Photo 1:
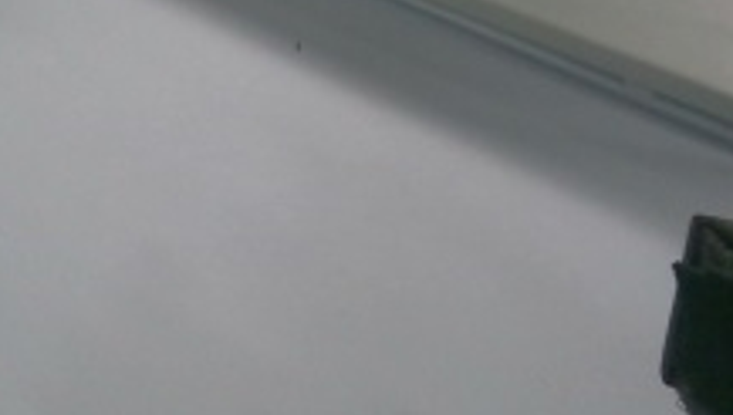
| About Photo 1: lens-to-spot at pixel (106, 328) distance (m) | 0.186 |
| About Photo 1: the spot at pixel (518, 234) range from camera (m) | 0.211 |
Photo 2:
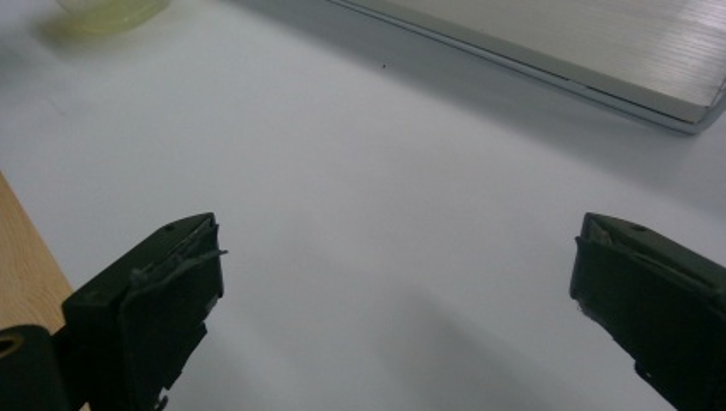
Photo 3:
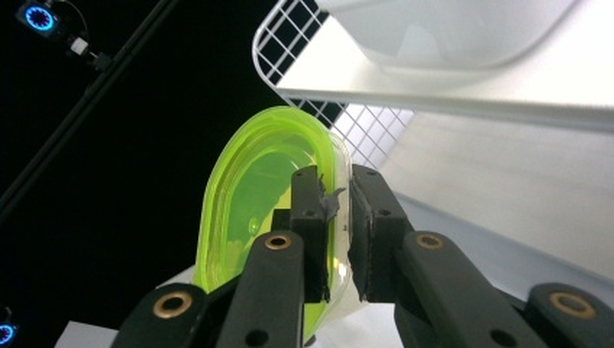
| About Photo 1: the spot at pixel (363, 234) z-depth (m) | 0.209 |
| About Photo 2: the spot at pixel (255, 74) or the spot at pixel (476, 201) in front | spot at pixel (476, 201) |
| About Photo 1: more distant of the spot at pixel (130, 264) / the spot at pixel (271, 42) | spot at pixel (271, 42) |
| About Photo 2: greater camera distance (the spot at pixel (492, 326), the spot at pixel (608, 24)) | spot at pixel (608, 24) |
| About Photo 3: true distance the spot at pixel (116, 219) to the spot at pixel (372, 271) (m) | 1.183 |
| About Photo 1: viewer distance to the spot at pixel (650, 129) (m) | 0.236 |
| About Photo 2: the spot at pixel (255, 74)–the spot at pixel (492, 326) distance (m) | 0.204 |
